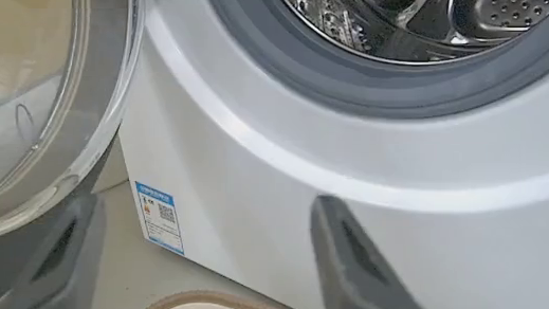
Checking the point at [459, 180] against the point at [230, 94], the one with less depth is the point at [459, 180].
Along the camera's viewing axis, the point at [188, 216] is 65.5 cm out.
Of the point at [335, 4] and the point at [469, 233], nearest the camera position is the point at [469, 233].
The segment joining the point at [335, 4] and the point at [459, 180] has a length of 41.7 cm.
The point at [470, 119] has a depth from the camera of 42.5 cm.
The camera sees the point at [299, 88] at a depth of 49.3 cm.
